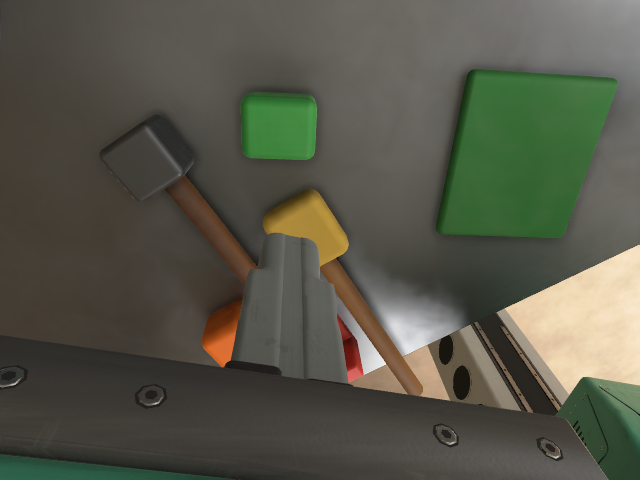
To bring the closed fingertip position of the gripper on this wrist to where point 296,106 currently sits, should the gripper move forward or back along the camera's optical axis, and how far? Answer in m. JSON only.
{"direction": "forward", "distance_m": 0.159}

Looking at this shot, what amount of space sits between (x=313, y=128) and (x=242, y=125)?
5.6cm

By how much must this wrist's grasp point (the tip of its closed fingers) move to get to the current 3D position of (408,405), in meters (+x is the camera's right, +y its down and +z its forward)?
(0.029, 0.024, -0.086)

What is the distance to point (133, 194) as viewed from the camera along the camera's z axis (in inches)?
13.25

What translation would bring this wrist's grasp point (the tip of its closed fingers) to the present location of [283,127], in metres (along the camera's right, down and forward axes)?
(-0.016, -0.095, 0.165)

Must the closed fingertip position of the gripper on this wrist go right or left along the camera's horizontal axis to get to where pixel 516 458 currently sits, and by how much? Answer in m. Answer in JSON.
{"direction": "right", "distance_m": 0.047}

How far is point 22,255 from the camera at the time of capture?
40.4cm

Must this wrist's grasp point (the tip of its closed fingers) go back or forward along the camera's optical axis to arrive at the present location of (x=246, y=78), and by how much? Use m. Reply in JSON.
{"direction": "forward", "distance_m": 0.179}

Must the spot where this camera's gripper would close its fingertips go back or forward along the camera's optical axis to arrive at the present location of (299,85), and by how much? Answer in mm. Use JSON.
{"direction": "forward", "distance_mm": 184}

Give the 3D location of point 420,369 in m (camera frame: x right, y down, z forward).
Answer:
(0.436, 0.561, 1.820)

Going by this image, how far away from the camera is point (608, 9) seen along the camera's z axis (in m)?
0.334

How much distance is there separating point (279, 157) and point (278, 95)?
48 mm

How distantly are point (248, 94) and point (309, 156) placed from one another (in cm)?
6.7

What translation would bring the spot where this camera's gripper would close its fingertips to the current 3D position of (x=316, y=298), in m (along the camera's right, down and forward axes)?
(0.012, 0.010, -0.040)

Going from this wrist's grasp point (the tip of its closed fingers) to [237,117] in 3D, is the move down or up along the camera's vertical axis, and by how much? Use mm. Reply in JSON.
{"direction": "up", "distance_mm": 111}

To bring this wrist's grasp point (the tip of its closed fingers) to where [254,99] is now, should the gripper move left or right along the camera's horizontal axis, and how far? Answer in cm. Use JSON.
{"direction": "left", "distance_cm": 3.7}

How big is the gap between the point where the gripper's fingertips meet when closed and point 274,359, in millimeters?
70

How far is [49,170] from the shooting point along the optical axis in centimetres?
36.9

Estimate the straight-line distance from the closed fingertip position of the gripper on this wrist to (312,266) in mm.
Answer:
25

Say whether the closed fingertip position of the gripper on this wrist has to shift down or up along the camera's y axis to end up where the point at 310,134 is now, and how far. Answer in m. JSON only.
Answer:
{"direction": "up", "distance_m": 0.091}
